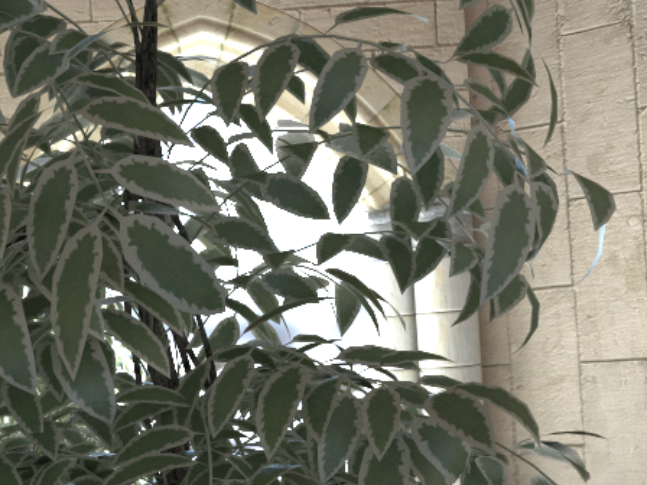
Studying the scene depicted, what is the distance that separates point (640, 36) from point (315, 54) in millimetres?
4649

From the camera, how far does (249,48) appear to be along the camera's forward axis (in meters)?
5.42

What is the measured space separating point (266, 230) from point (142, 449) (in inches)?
15.0

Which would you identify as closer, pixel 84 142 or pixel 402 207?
pixel 84 142

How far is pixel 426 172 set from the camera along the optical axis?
1049mm

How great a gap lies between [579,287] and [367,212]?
0.94m

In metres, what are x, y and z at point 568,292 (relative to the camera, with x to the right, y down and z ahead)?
(1.02, 0.22, 5.50)

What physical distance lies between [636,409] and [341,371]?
4345 mm

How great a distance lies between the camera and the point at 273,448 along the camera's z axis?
78 cm

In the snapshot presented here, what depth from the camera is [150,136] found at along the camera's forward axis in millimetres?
724

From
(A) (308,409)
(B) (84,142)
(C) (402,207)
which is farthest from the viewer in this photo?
(C) (402,207)

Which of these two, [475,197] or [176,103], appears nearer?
[475,197]

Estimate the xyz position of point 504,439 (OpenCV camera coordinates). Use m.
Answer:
(0.79, 0.86, 5.64)

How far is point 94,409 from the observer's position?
2.39 feet

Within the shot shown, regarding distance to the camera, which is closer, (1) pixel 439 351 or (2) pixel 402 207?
(2) pixel 402 207

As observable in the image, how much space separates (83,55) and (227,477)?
1.26 feet

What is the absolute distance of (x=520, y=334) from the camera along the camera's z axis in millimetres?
5618

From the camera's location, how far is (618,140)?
540 cm

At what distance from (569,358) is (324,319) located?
206 cm

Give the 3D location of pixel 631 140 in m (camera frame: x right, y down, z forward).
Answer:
(1.22, -0.39, 5.37)

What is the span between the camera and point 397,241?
993 mm

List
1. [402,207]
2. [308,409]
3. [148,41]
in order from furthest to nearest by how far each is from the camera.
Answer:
1. [402,207]
2. [148,41]
3. [308,409]

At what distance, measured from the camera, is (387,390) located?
2.62 ft
